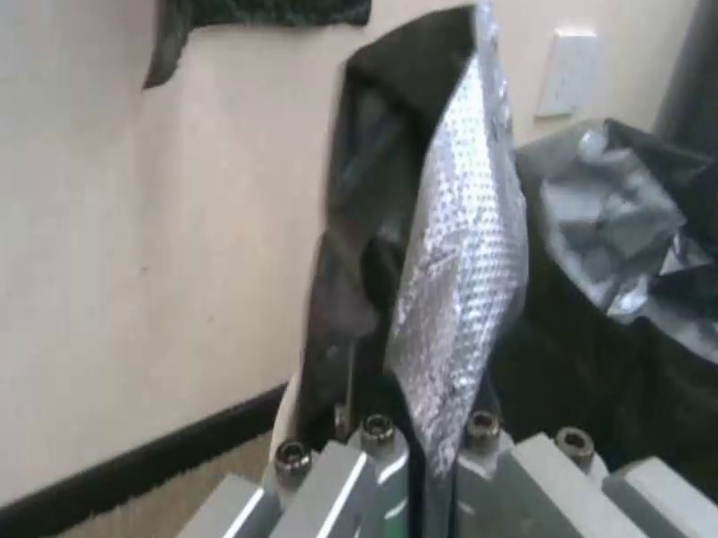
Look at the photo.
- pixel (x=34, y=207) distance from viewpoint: 0.35 metres
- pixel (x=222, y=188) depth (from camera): 0.43 metres
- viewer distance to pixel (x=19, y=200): 0.34 metres
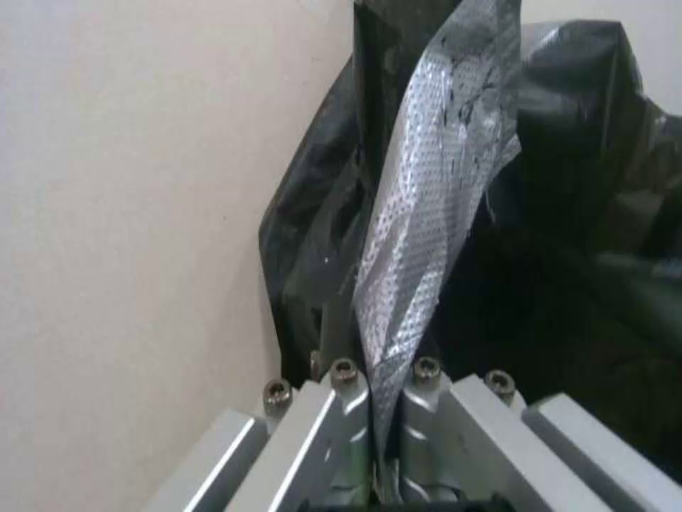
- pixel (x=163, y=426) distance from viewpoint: 0.24 metres
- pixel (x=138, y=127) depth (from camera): 0.19 metres
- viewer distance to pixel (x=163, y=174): 0.20 metres
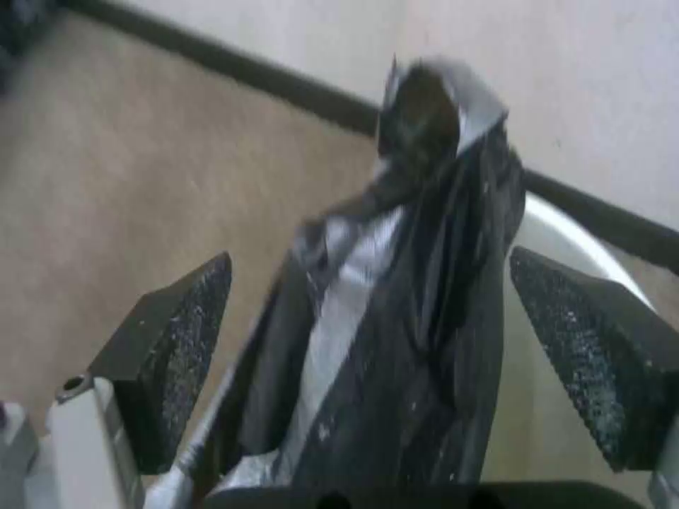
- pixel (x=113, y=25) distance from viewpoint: 0.60 metres
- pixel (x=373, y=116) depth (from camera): 0.53 metres
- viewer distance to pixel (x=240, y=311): 0.48 metres
